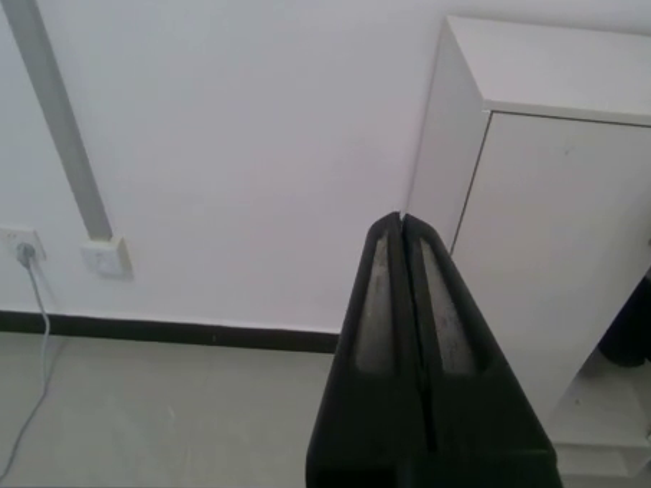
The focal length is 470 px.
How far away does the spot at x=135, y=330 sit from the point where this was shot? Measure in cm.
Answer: 104.3 centimeters
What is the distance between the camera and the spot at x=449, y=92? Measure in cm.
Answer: 52.3 centimeters
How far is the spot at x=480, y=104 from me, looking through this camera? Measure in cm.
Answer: 39.0 centimeters
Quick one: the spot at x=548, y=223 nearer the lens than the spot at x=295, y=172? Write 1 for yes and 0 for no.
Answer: 1
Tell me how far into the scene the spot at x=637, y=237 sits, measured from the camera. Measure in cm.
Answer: 47.4 centimeters
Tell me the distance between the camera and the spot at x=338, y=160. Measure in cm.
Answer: 74.2 centimeters
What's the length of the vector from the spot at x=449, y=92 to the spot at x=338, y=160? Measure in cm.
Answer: 25.2 centimeters
